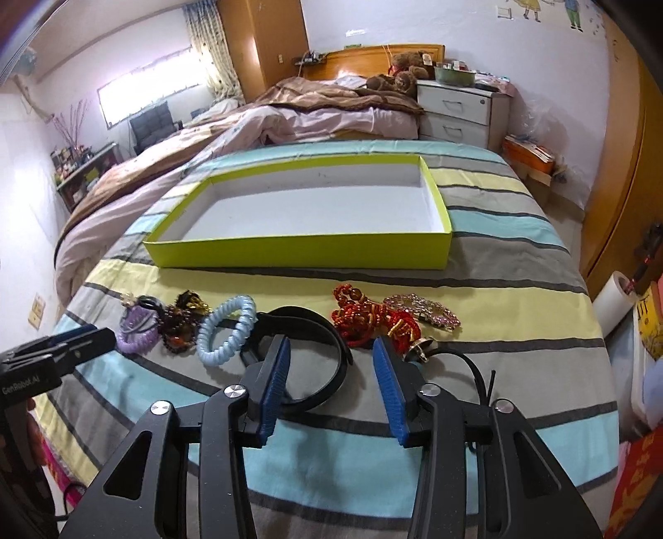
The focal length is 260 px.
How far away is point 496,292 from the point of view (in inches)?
6.13

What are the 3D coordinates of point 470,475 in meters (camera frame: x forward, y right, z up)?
(0.084, 0.070, -0.098)

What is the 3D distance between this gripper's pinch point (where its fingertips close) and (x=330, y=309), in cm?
4.3

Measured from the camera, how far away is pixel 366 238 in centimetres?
16.4

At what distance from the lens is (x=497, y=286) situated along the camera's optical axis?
0.521ft

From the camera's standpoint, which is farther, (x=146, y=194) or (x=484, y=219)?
(x=146, y=194)

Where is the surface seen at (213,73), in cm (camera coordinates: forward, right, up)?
(190.5, -127.7, 225.4)

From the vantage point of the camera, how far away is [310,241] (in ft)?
0.569

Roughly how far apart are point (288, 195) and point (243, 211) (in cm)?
5.5

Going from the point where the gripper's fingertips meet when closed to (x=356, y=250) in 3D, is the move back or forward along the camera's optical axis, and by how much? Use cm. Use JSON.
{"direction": "forward", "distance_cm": 4.5}

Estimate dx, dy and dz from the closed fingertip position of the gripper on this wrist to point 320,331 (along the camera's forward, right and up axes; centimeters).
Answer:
(1.5, -0.6, 0.6)

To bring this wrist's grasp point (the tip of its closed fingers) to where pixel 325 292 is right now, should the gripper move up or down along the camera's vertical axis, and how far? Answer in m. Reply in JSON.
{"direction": "up", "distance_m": 0.026}

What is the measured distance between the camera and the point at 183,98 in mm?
1931

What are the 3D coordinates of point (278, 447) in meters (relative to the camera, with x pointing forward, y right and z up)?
(0.109, -0.027, -0.087)

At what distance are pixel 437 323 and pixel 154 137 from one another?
9.404 feet

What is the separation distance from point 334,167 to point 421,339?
228 mm

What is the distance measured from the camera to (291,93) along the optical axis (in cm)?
158.5

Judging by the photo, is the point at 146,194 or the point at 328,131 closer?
the point at 146,194

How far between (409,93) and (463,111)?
0.306 meters

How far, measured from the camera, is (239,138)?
2.241 feet

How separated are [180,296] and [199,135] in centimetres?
139.4

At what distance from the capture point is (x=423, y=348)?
130mm

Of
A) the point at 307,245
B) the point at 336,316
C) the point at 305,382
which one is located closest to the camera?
the point at 305,382

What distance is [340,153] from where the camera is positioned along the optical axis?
366 mm

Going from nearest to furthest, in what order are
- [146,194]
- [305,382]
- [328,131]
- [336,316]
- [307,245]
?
[305,382] → [336,316] → [307,245] → [146,194] → [328,131]

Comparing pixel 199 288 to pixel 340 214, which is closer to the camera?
pixel 199 288

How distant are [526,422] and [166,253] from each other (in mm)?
278
